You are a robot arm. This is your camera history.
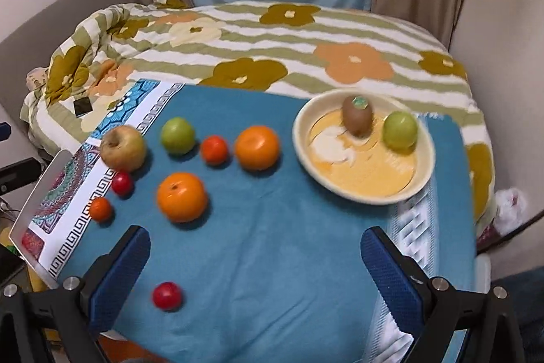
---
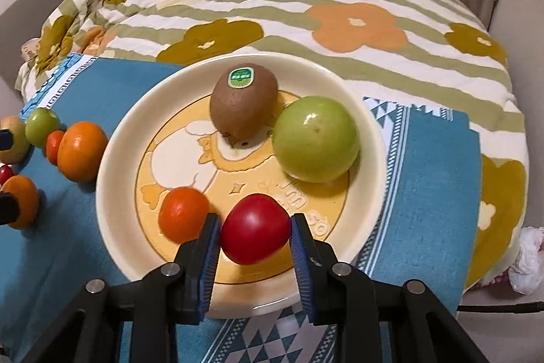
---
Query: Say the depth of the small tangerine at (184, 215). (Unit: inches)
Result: About 5 inches.
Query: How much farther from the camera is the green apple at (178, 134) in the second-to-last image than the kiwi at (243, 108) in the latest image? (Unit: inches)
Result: 6 inches.
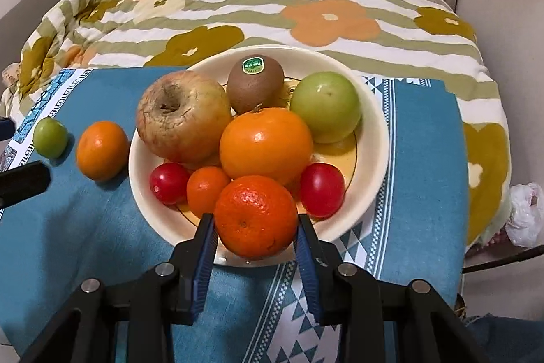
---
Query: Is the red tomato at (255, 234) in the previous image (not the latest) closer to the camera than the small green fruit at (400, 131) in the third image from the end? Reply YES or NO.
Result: YES.
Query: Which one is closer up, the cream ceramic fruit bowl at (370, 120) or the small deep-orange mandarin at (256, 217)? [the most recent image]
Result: The small deep-orange mandarin.
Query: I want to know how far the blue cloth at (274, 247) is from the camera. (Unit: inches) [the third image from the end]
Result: About 11 inches.
